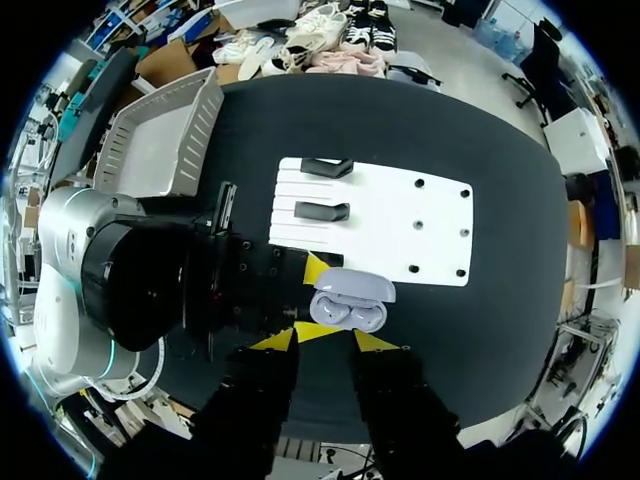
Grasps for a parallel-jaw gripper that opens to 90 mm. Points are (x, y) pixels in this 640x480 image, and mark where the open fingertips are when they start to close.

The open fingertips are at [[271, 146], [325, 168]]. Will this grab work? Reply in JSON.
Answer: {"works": false, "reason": "finger_hits_object"}

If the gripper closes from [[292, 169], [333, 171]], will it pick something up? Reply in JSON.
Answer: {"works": false, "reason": "finger_hits_object"}

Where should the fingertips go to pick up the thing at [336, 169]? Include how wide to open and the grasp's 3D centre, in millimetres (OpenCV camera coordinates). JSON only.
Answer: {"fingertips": [[326, 185], [328, 158]], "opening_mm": 41, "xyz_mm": [4, -108, 271]}

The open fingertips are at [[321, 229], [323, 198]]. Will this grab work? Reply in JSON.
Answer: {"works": true}

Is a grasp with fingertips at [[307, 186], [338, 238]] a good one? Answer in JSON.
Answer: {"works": false, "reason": "slips"}

